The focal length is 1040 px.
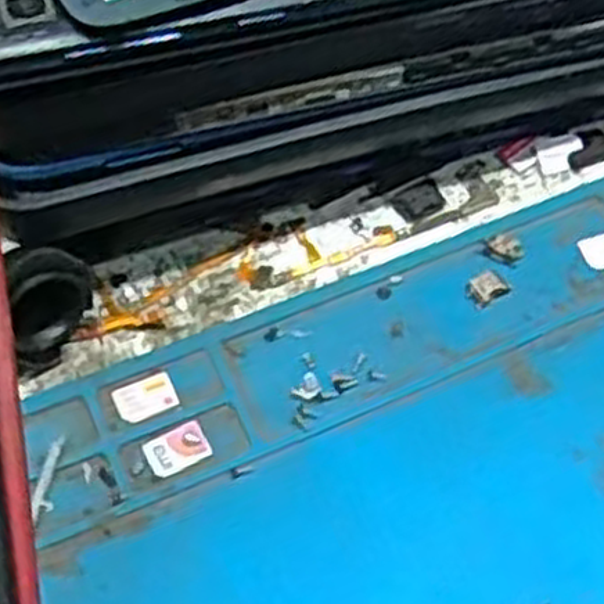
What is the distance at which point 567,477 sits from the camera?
0.212 meters

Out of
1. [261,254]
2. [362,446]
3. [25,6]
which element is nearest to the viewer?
[25,6]

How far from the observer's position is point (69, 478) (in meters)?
0.215

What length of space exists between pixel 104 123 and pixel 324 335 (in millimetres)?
66

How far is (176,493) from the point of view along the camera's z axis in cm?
21.3

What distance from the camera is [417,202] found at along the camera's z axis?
25.1cm

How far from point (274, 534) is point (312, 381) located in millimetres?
36

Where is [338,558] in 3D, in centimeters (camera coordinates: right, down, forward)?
(0.7, 5.0, 20.3)

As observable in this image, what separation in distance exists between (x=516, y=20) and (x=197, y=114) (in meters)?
0.071

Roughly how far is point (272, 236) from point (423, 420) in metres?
0.061

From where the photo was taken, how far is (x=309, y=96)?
217mm

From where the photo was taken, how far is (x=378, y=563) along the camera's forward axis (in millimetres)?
202

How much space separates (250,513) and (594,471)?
0.072 m

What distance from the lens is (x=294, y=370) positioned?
228mm

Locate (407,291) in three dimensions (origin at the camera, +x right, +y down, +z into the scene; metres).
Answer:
(0.025, -0.002, 0.239)

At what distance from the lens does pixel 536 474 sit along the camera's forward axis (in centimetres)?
21.2

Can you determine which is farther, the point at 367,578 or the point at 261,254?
the point at 261,254

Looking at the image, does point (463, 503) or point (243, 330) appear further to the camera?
point (243, 330)

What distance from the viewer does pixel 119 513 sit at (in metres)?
0.211

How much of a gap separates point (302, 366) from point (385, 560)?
1.86 inches

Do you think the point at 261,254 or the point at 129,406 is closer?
the point at 129,406

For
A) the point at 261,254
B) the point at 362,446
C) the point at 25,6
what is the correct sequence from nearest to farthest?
the point at 25,6
the point at 362,446
the point at 261,254

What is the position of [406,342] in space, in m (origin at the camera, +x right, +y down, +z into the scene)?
(0.023, 0.009, 0.231)
